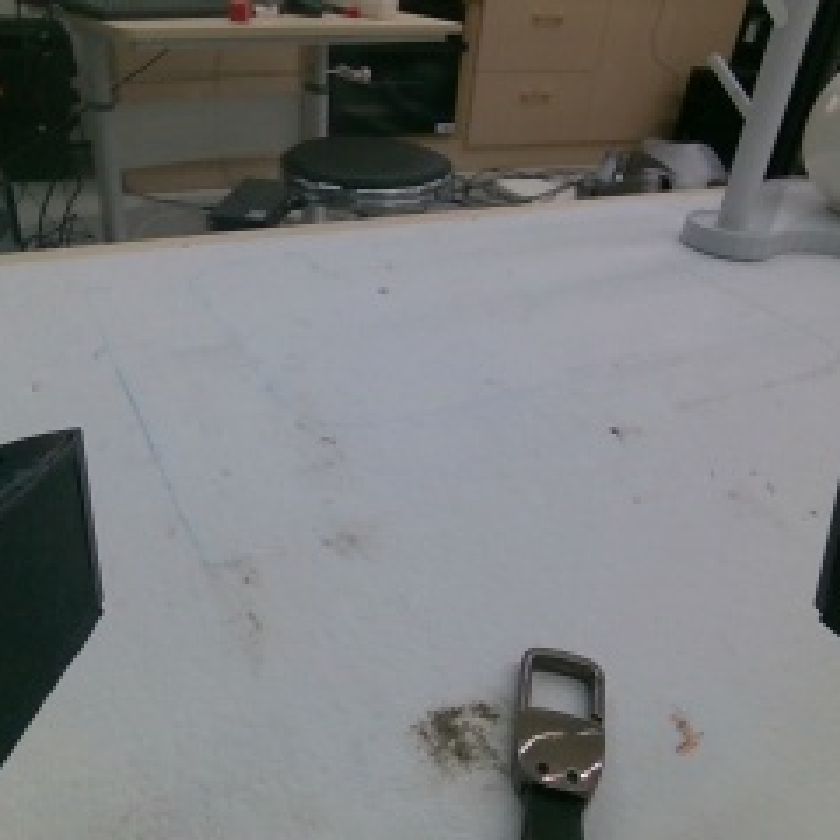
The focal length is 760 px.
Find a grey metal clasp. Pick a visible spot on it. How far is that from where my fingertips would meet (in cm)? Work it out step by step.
Where the fingertips would meet: at (446, 470), depth ≈ 11.4 cm
Grey metal clasp: at (558, 740), depth ≈ 17.4 cm
Ahead = object depth - fingertip depth = 17.4 - 11.4 = 6.0 cm
Right of the fingertips ≈ 3.1 cm
Down from the fingertips ≈ 6.6 cm
Distance = √(ahead² + right² + down²) = √(6.0² + 3.1² + 6.6²) = 9.4 cm
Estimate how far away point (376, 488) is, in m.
0.26
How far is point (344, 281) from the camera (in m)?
0.41
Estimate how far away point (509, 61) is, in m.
2.44
